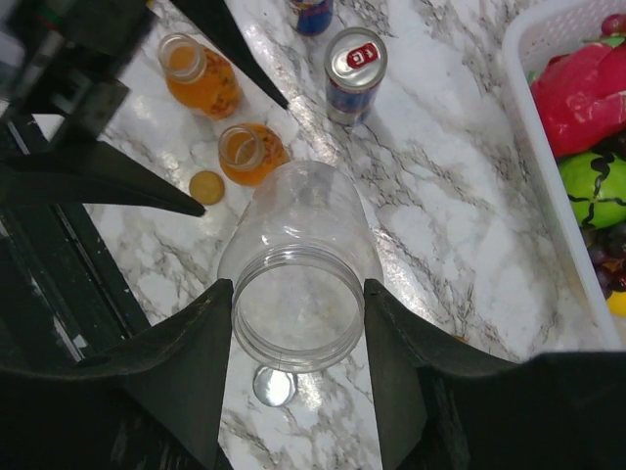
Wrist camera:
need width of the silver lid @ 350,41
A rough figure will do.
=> ~5 centimeters
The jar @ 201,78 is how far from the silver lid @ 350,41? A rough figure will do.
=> ~14 centimeters
